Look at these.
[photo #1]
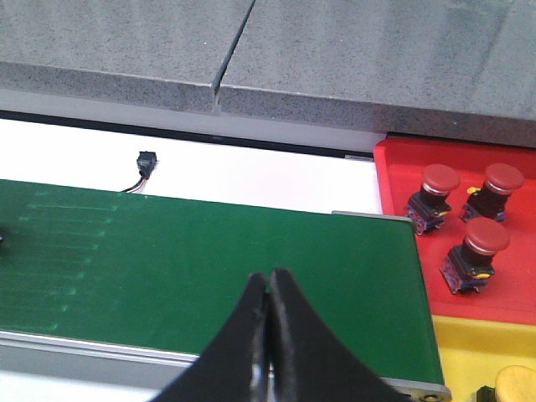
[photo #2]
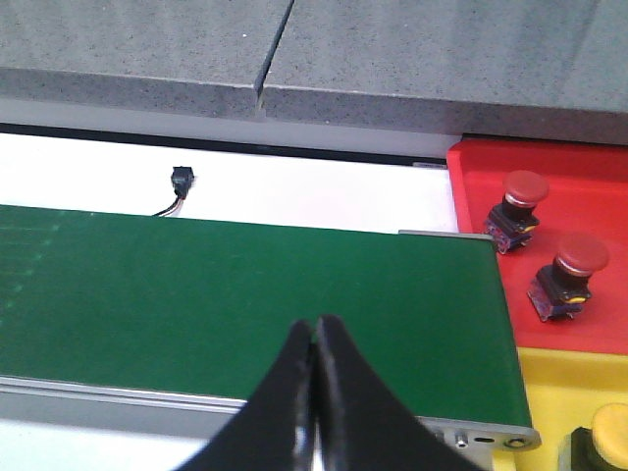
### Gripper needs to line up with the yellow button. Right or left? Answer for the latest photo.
Right

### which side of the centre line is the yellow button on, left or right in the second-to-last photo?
Right

